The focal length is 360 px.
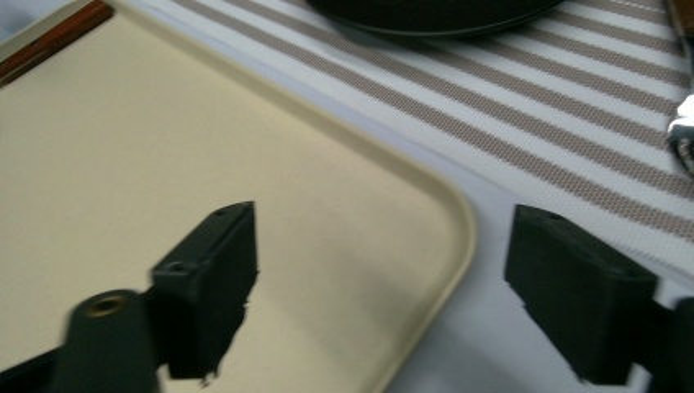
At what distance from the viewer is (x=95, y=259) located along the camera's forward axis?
7.27 inches

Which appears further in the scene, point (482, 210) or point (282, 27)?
point (282, 27)

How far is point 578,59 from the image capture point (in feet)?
0.674

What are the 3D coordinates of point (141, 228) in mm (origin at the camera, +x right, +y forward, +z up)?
(-110, 189, -17)

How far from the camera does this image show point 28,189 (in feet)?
0.709

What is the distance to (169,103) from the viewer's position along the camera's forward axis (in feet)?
0.764

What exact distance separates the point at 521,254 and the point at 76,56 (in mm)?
341

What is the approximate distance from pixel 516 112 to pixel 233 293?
0.586ft

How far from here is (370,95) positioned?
0.214 metres

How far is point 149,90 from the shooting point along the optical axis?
243 millimetres

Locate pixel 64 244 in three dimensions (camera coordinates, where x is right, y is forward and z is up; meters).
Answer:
(-0.154, 0.192, -0.026)

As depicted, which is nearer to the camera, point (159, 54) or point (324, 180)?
point (324, 180)

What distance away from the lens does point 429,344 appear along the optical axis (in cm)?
14.3

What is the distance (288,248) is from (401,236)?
54 millimetres

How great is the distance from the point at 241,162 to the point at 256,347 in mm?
99

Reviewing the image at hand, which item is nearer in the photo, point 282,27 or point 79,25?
point 282,27

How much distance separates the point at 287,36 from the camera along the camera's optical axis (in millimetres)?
253
